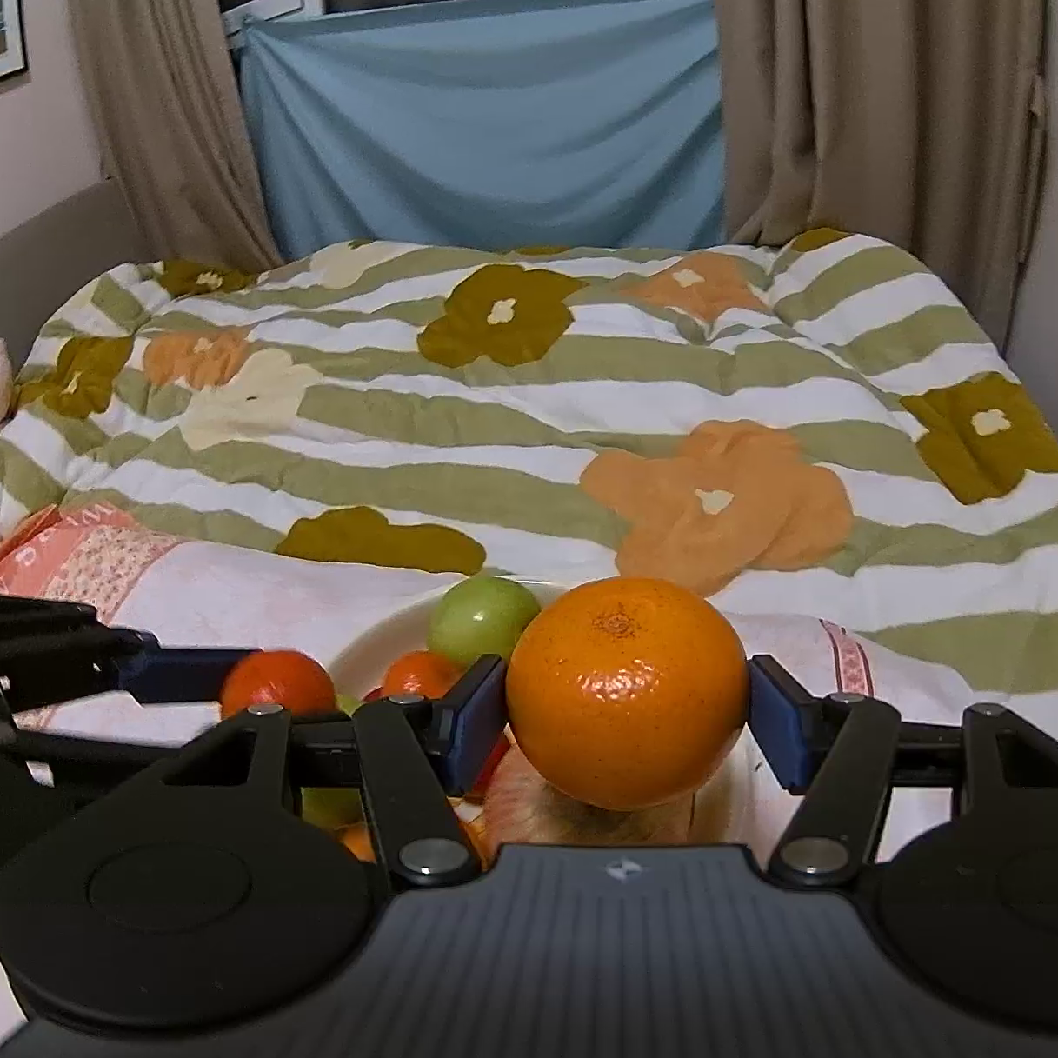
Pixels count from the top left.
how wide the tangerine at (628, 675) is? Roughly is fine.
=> The tangerine at (628, 675): about 2 inches.
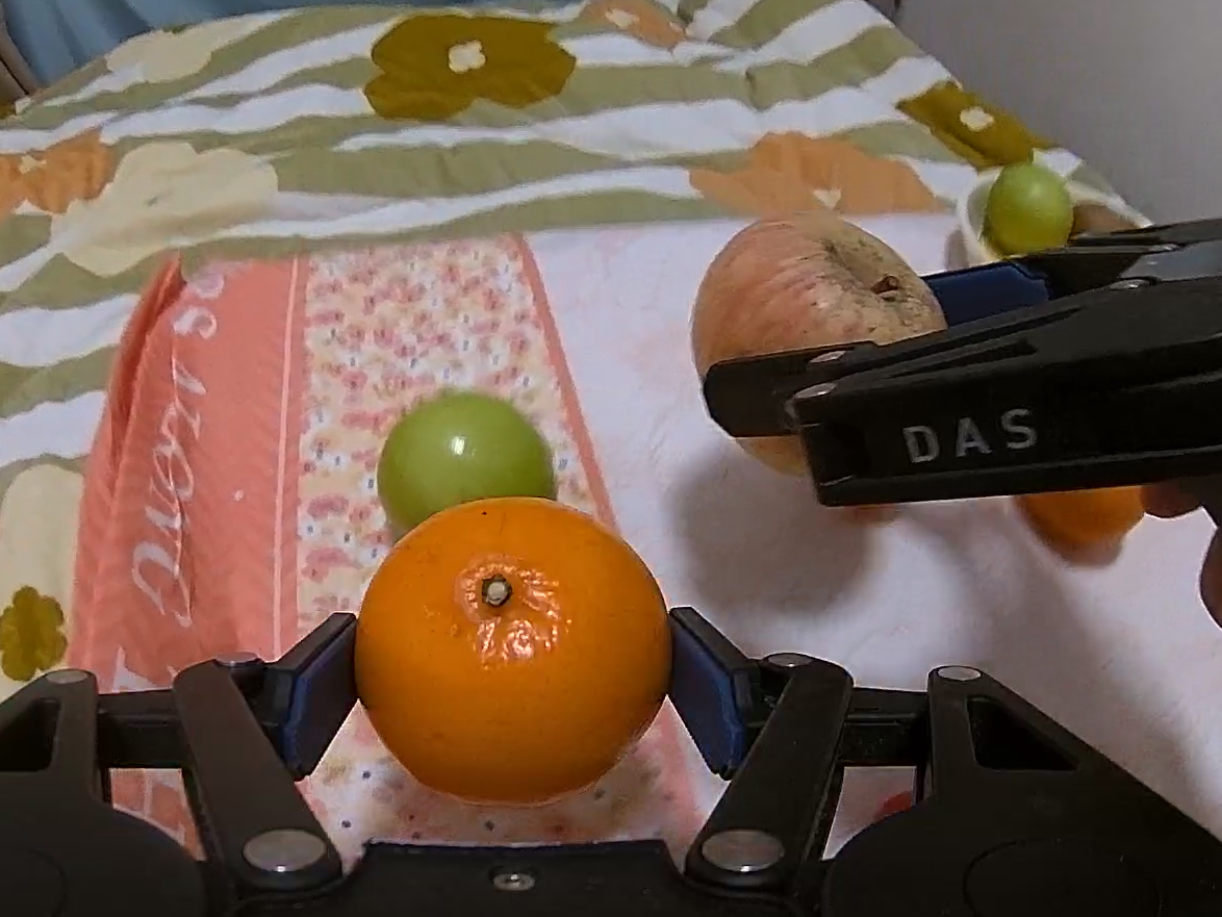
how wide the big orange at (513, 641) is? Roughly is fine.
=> The big orange at (513, 641): about 2 inches.
